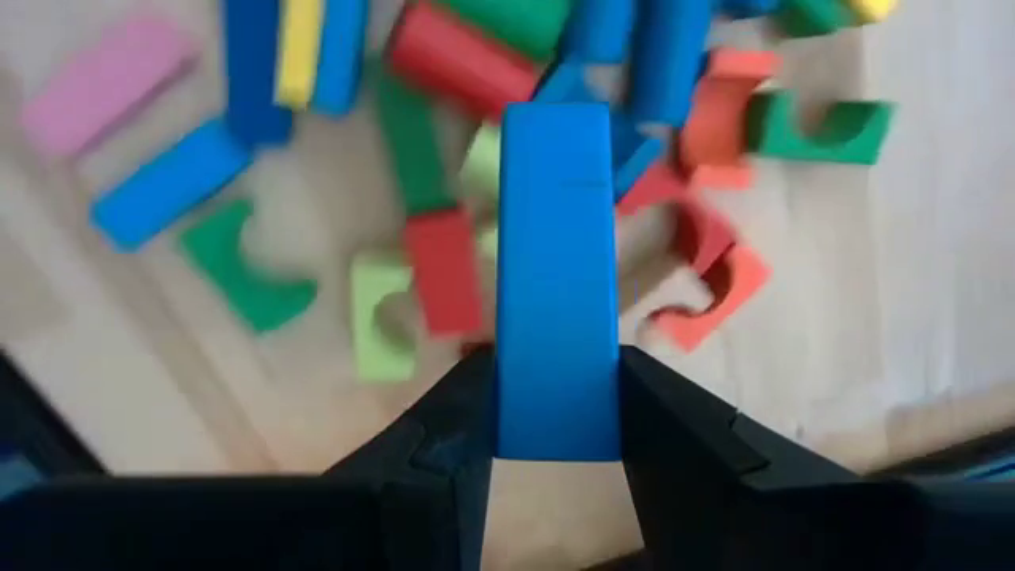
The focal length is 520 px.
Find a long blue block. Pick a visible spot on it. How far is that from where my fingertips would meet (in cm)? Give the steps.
Where the fingertips would meet: pixel (555, 374), depth ≈ 10.9 cm
Long blue block: pixel (343, 37), depth ≈ 21.1 cm
Ahead = object depth - fingertip depth = 21.1 - 10.9 = 10.2 cm
Right of the fingertips ≈ -7.7 cm
Down from the fingertips ≈ -12.1 cm
Total distance = √(ahead² + right² + down²) = √(10.2² + (-7.7)² + (-12.1)²) = 17.6 cm
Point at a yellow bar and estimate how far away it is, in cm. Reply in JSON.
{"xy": [302, 53], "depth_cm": 21.2}
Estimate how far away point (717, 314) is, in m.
0.269
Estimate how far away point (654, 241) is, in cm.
28.1
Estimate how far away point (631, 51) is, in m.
0.239
